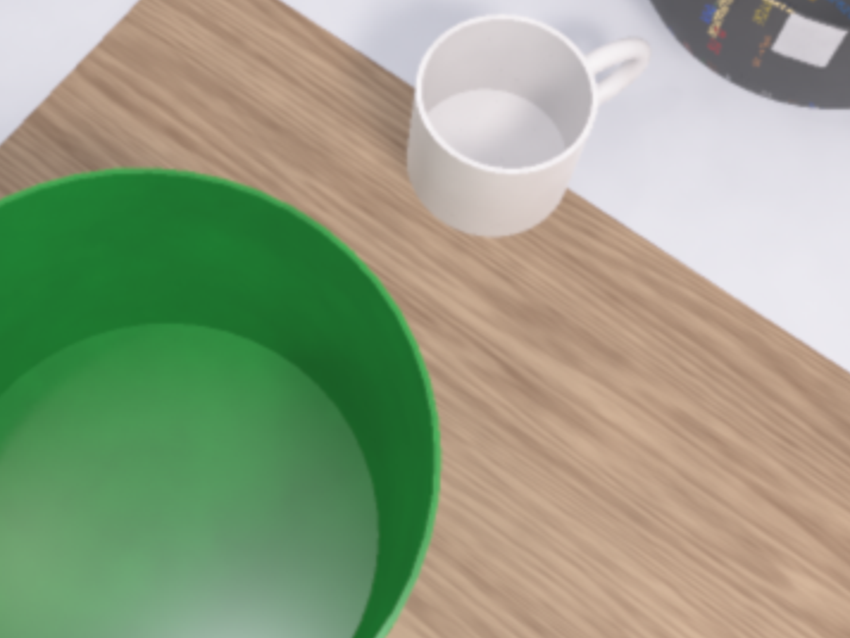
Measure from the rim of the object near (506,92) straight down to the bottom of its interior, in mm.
62 mm
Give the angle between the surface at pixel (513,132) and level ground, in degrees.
0°
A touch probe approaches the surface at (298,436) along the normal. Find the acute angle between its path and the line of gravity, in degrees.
0°
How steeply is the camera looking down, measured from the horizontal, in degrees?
69°
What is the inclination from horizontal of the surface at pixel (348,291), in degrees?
87°
